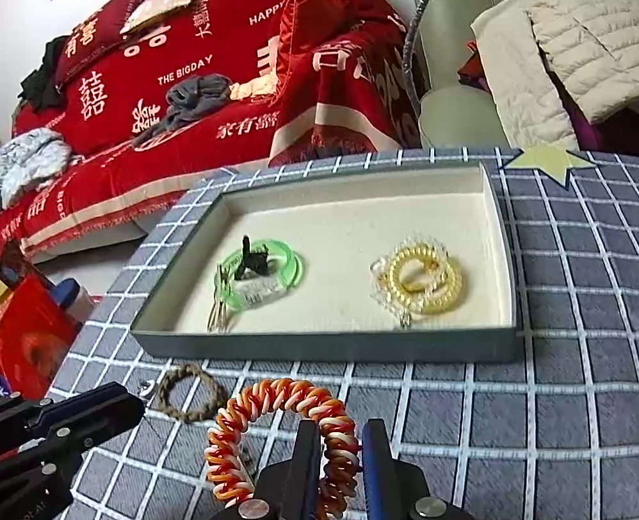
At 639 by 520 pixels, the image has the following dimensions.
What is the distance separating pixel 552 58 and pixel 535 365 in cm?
58.0

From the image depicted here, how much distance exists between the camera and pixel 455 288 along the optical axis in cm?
26.6

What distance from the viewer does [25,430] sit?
0.493ft

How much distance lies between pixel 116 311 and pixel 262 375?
21.7 centimetres

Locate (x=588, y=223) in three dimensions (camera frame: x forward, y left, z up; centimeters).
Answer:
(29.9, -24.2, 4.5)

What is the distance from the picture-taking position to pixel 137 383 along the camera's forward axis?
29.6 centimetres

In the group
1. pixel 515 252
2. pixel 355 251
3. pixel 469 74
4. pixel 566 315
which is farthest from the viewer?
pixel 469 74

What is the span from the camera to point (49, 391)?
0.325 meters

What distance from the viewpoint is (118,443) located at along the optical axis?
253mm

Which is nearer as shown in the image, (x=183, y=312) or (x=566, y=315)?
(x=566, y=315)

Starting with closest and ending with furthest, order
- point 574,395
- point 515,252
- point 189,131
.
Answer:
point 574,395
point 515,252
point 189,131

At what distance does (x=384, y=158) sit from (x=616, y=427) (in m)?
0.386

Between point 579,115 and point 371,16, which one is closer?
point 579,115

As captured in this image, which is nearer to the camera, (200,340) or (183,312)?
(200,340)

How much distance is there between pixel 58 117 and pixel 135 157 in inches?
45.89

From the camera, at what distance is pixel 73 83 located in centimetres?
175.2

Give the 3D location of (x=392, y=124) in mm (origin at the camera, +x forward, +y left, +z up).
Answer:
(919, -172, 338)

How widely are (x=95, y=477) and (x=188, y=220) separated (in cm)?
33.7

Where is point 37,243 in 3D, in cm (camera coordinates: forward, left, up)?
(161.2, 140.6, 15.5)

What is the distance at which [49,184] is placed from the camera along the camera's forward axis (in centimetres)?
169.2

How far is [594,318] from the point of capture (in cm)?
22.4

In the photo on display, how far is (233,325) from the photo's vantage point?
314mm

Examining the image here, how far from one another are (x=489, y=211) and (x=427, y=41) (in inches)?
38.12
